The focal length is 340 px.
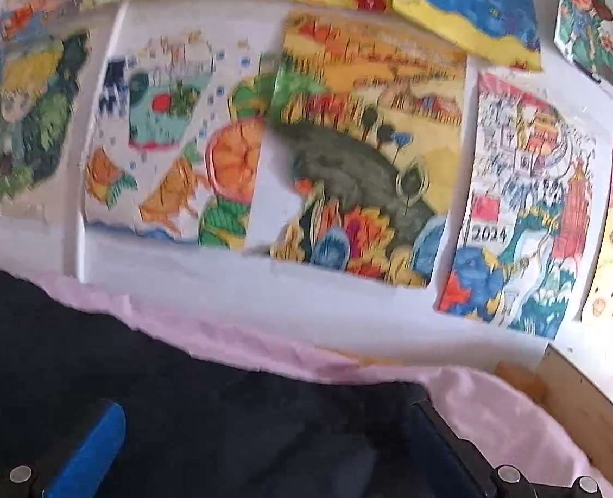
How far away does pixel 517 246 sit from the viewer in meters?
0.41

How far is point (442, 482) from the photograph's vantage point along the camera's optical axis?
0.243 feet

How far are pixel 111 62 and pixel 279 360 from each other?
18.81 inches

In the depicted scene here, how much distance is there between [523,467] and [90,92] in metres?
0.68

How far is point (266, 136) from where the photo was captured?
40.0 cm

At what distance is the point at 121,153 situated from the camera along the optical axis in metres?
0.39

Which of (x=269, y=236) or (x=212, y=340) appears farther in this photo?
(x=269, y=236)

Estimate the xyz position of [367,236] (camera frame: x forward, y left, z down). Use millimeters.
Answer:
(425, -78, -17)

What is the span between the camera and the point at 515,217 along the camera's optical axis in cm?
39.9

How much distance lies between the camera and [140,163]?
397 mm

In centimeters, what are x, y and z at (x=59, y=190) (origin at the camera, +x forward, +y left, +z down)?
(40.3, 37.0, -10.8)

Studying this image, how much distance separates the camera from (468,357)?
44.3cm

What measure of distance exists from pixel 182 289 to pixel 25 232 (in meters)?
0.32

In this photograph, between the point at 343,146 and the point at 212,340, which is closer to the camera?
the point at 212,340

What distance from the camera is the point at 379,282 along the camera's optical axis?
434 mm

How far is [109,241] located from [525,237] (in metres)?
0.59

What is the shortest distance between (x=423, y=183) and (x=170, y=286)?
0.37m

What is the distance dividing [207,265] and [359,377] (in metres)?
0.24

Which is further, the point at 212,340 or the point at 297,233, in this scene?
the point at 297,233

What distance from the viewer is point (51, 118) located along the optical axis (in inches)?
15.05

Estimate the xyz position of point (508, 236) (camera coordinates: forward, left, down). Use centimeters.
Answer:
(40.7, -28.5, -2.8)
